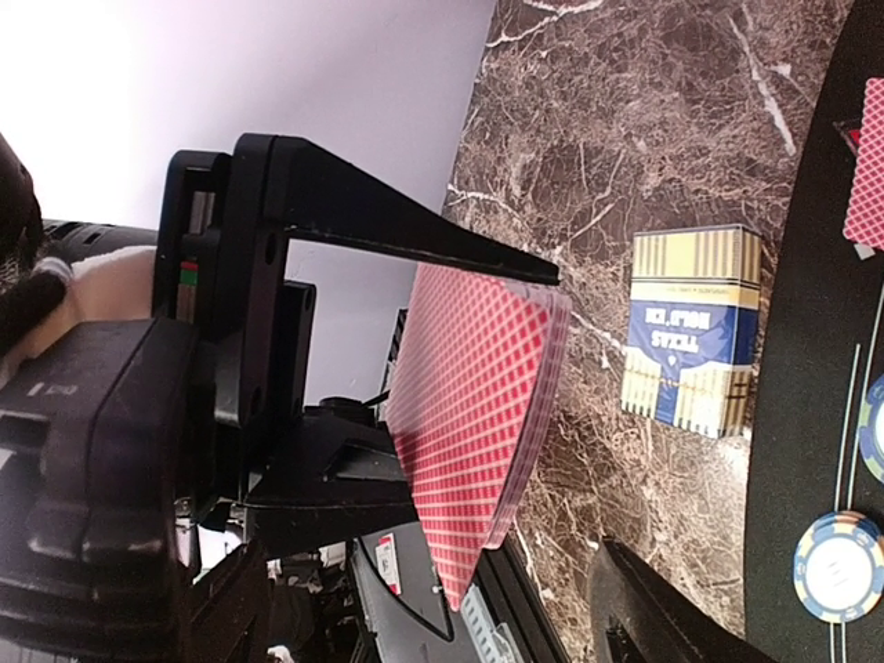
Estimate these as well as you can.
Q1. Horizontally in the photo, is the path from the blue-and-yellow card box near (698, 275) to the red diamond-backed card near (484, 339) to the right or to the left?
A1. left

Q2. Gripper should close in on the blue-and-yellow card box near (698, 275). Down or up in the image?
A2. up

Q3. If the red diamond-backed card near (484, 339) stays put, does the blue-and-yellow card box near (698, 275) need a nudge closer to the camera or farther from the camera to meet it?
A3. closer

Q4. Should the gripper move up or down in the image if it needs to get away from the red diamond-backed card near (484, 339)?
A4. down

